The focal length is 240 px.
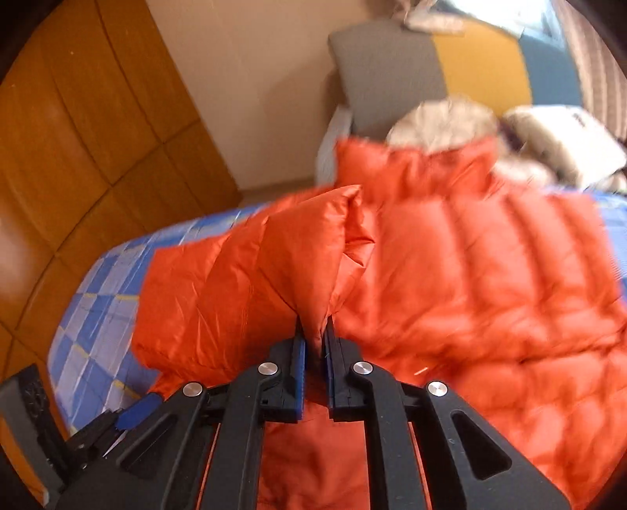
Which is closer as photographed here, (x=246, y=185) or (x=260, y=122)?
(x=260, y=122)

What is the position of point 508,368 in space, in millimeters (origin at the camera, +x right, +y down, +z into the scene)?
(135, 75, 115)

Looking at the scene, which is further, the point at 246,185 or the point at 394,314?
the point at 246,185

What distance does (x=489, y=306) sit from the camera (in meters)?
0.143

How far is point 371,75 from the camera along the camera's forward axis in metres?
0.676

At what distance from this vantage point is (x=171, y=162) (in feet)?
3.455

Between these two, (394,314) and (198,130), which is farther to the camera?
(198,130)

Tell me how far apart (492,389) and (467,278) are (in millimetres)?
87

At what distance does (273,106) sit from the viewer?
1185 mm

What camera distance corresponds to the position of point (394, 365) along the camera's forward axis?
155 mm

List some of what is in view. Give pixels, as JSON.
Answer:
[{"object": "pale pillow", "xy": [564, 141]}]

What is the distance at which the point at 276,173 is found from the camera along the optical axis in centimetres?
157.5

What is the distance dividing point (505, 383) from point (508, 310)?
5.5cm

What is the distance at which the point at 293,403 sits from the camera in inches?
2.52

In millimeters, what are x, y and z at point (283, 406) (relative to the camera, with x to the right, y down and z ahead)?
(-9, 43, 62)

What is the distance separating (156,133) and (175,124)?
0.502ft

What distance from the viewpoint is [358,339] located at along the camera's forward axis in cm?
16.4

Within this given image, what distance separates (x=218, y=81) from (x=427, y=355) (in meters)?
1.612
